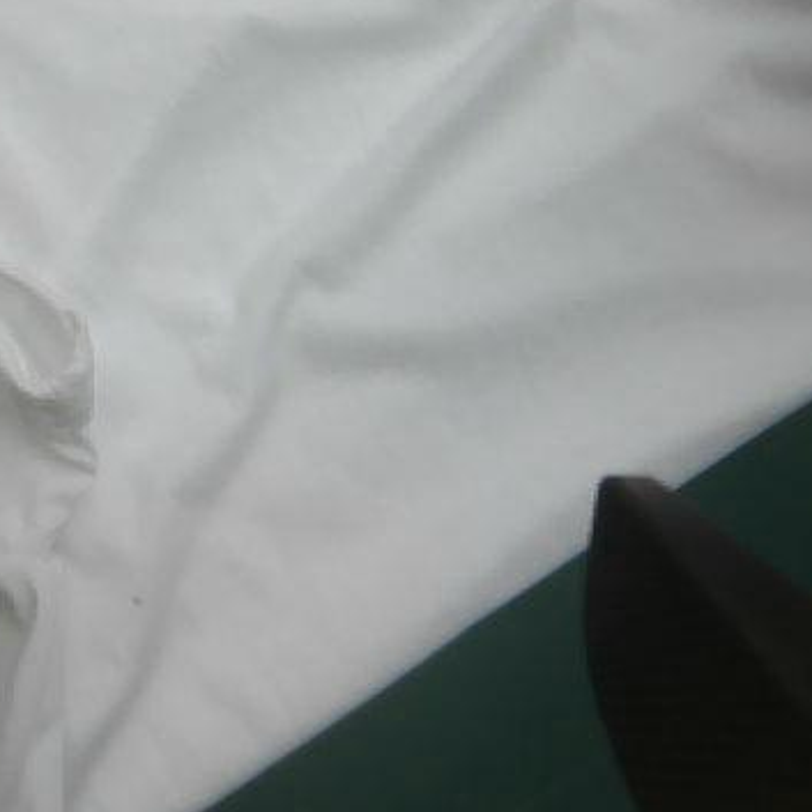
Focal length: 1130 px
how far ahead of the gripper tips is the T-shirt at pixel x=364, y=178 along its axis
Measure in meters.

Roughly 0.242 meters ahead of the tips.

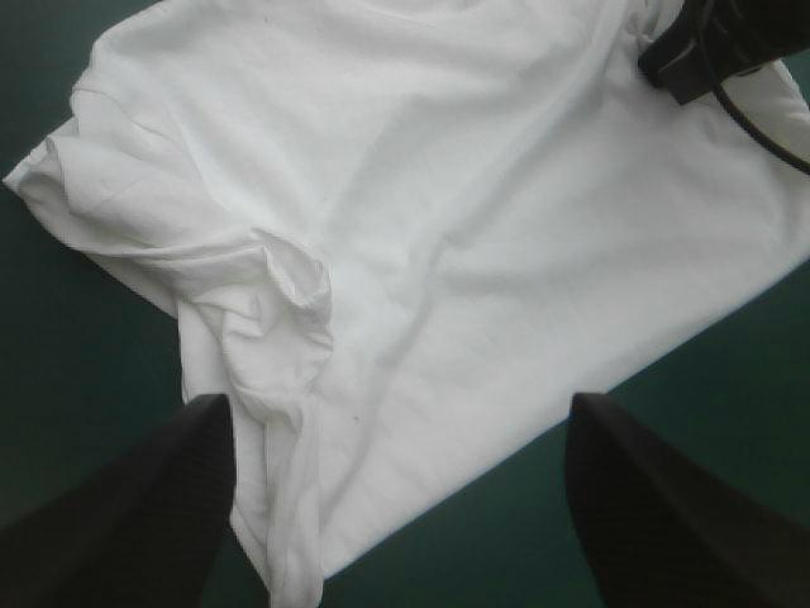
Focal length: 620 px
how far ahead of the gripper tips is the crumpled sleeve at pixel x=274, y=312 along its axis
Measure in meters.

Roughly 0.187 meters ahead of the tips.

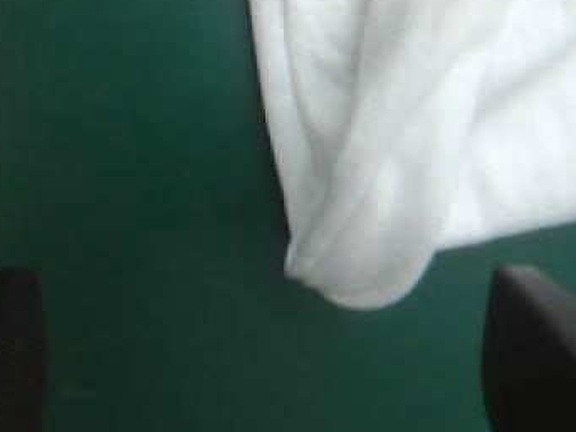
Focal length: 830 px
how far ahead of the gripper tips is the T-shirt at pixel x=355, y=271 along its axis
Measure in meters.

Roughly 0.044 meters ahead of the tips.

